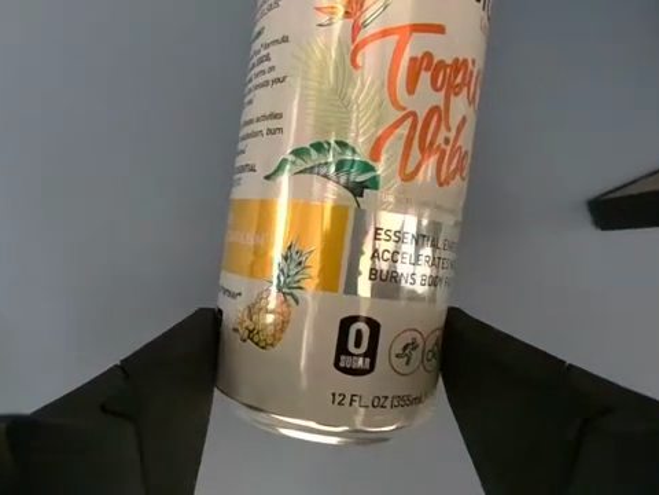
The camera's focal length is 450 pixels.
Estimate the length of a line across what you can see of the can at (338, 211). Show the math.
True size ≈ 4.9 cm
Edge pixels: (230, 197), (459, 228)
Size in pixels = √((459 − 230)² + (228 − 197)²) = 231 px
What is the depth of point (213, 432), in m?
0.162
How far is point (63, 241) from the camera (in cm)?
15.2
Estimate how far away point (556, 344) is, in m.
0.170
